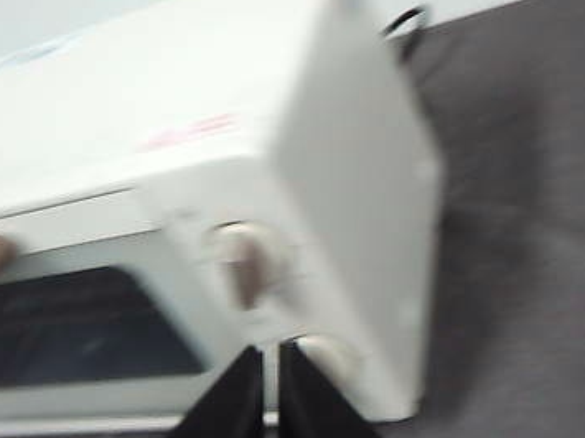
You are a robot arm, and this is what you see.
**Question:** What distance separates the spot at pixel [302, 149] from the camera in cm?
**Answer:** Roughly 30.7 cm

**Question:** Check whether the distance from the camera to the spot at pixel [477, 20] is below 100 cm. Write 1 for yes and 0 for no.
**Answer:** 1

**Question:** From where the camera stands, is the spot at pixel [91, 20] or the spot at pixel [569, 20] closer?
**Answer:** The spot at pixel [569, 20]

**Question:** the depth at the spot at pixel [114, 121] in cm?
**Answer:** Roughly 35.6 cm

